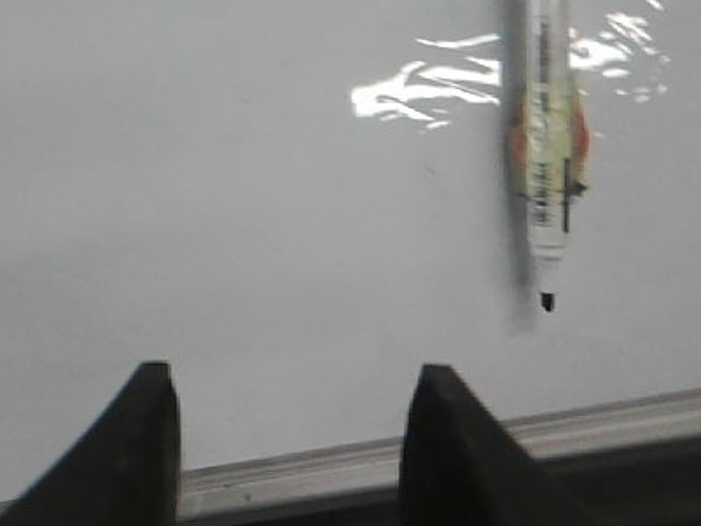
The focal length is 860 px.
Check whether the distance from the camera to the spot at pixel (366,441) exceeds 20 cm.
Yes
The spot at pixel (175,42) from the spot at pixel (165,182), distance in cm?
Around 5 cm.
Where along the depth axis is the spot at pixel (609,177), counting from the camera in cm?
The camera is 34 cm from the spot at pixel (609,177).
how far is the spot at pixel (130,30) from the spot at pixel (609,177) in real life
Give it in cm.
Somewhere around 19 cm.
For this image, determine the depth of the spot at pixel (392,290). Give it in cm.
It's 35 cm away.
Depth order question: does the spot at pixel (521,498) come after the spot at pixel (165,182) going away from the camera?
No
